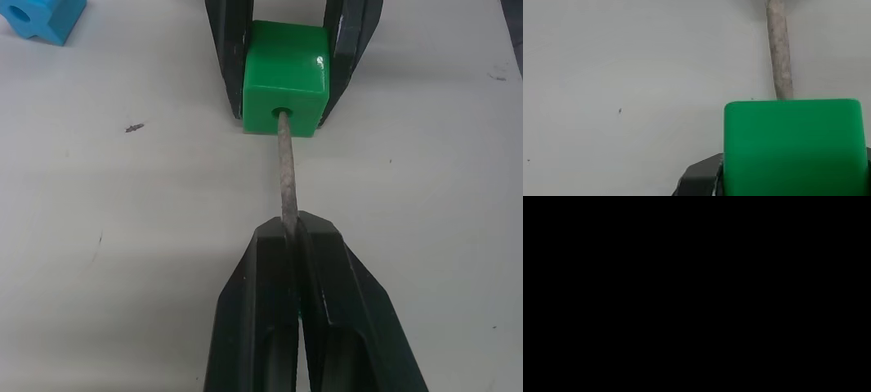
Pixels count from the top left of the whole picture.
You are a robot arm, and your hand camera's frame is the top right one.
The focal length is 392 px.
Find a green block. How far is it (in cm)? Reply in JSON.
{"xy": [795, 172], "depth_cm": 7.5}
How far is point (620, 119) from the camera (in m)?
0.099
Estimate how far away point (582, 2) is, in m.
0.110
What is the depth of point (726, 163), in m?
0.079
